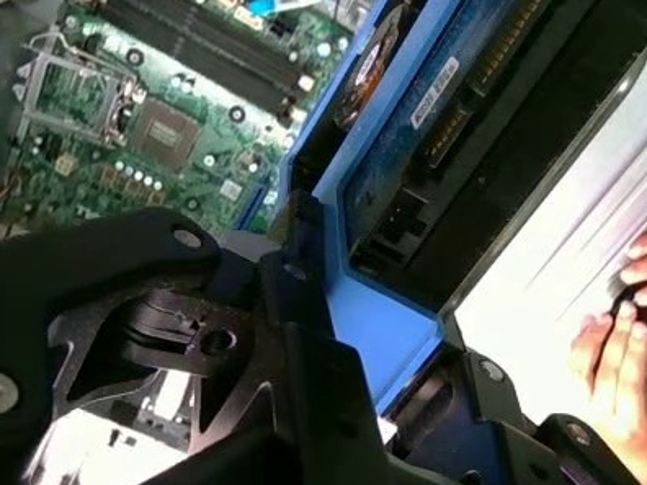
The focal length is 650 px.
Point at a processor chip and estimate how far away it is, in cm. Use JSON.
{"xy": [164, 136], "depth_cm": 44.5}
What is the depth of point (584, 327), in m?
0.526
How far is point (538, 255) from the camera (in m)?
0.497
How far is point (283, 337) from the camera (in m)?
0.096
